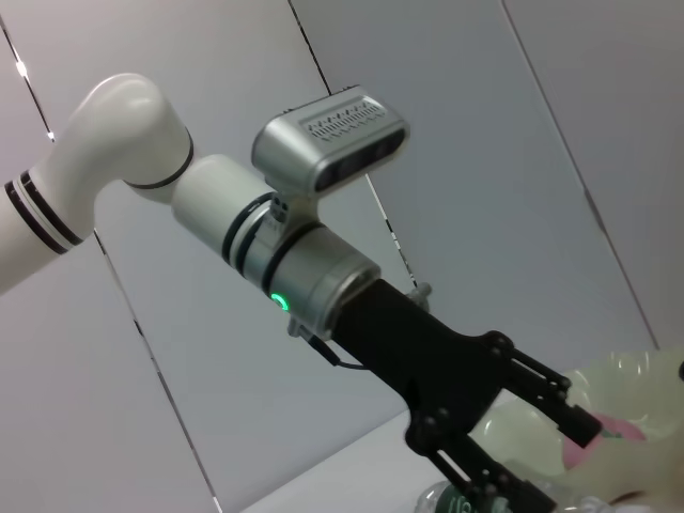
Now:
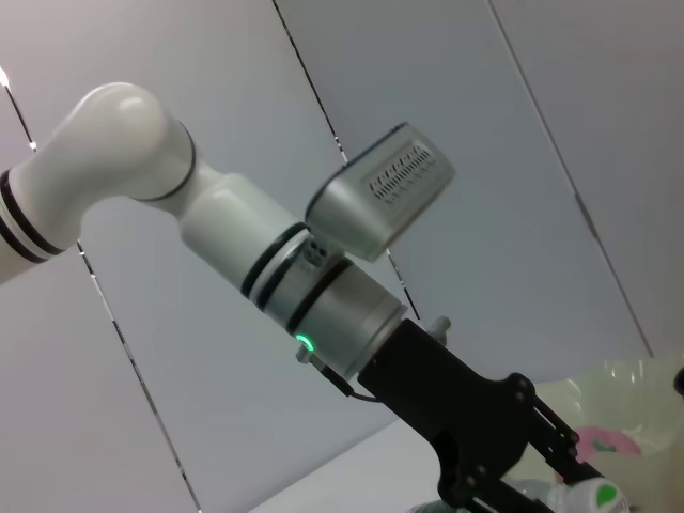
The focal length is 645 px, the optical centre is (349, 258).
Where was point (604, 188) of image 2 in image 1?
[612, 184]
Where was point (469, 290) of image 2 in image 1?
[479, 284]
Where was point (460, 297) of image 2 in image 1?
[469, 291]
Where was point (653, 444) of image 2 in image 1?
[658, 433]
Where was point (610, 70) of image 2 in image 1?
[619, 69]
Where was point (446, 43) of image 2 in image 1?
[458, 41]
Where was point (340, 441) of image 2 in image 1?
[351, 432]
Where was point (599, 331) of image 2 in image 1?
[606, 325]
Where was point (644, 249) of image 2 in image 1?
[652, 244]
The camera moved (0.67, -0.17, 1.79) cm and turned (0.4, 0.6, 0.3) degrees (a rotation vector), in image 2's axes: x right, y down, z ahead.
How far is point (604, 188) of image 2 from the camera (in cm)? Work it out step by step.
Match in image 1: (612, 184)
Lens distortion: small
With the camera's turn undone = (612, 184) rotated by (-0.4, -0.6, -0.3) degrees = (604, 188)
Parallax in x = 604 − 604 = 0 px, too small to triangulate
Depth ≈ 60.7 cm
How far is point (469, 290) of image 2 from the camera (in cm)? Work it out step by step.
Match in image 1: (479, 284)
Lens distortion: small
With the camera's turn undone = (479, 284) rotated by (-0.4, -0.6, -0.3) degrees = (472, 288)
Parallax in x = 472 − 469 = 3 px, too small to triangulate
Depth ≈ 85.6 cm
